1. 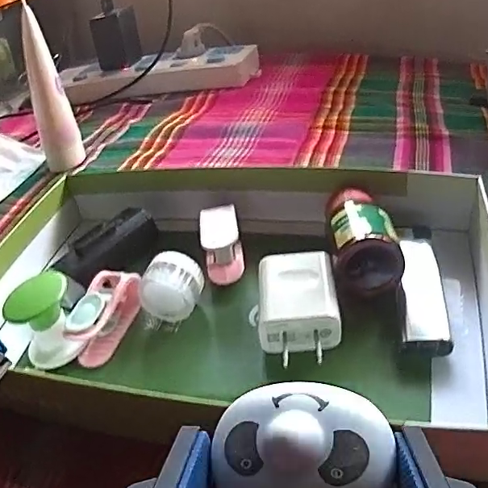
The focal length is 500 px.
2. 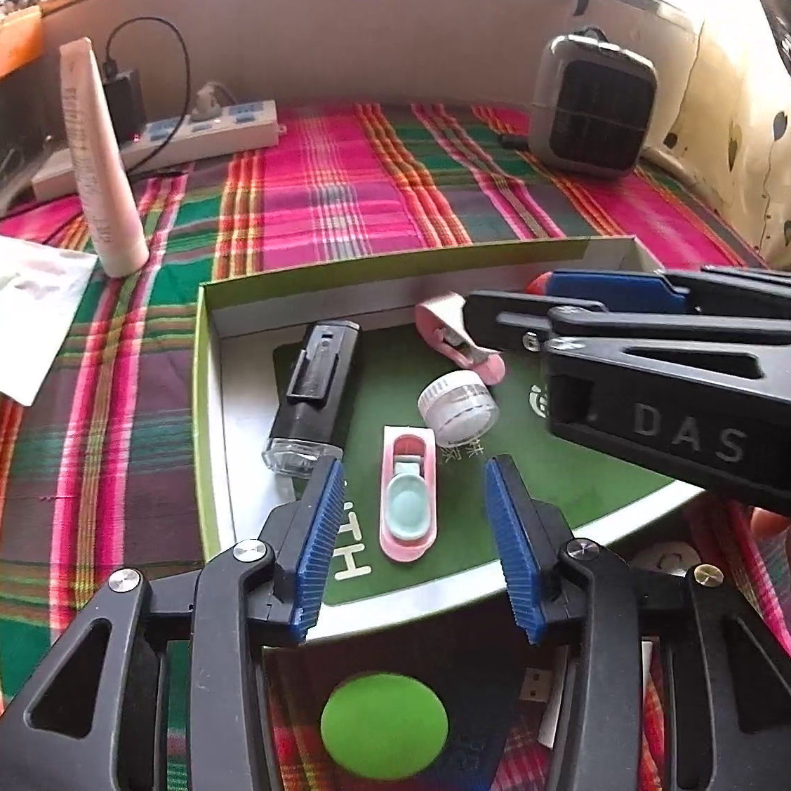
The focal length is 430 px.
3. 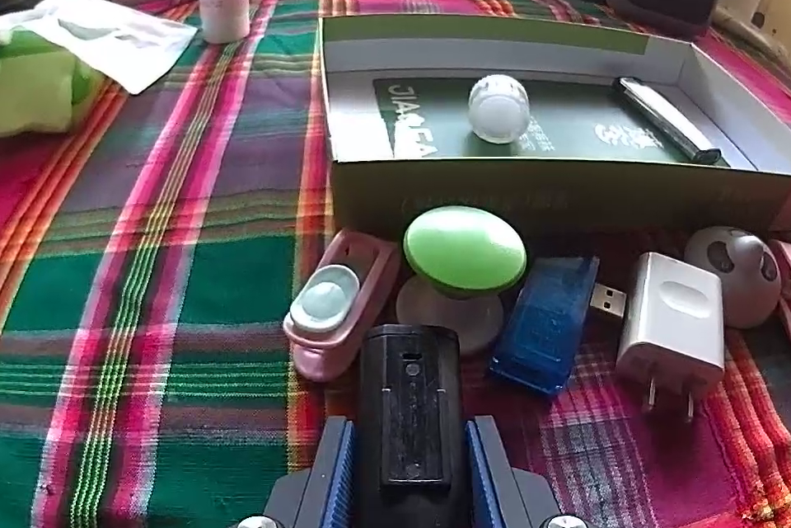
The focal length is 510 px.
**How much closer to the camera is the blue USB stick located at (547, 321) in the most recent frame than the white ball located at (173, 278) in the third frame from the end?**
7.0 cm.

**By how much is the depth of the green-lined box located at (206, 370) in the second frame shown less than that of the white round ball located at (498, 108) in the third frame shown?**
4.7 cm.

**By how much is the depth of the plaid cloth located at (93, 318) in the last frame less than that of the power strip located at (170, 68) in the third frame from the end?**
30.1 cm.

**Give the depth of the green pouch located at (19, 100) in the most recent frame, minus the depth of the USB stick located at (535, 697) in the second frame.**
9.2 cm.

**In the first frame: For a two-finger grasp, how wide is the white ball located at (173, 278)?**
~2.8 cm.

